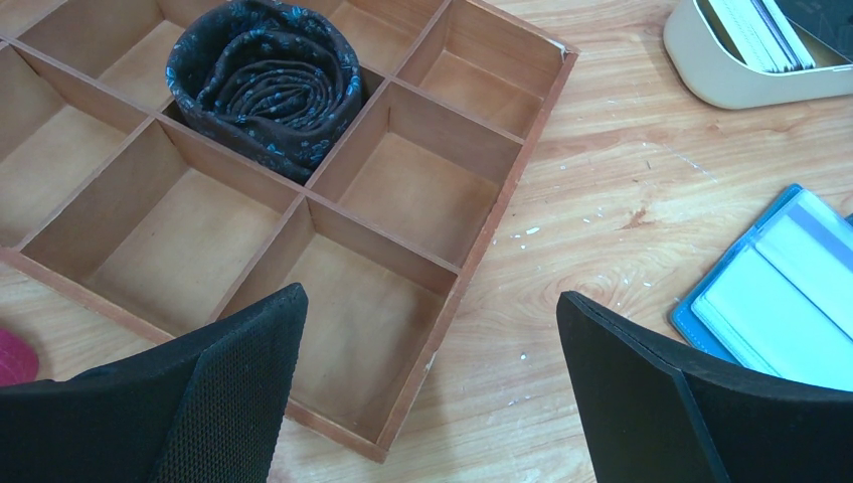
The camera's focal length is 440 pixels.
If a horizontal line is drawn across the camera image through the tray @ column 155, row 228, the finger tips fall below it.
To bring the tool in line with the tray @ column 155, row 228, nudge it left.
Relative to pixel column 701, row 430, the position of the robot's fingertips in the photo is higher.
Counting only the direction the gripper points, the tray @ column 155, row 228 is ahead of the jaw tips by 7.3 cm.
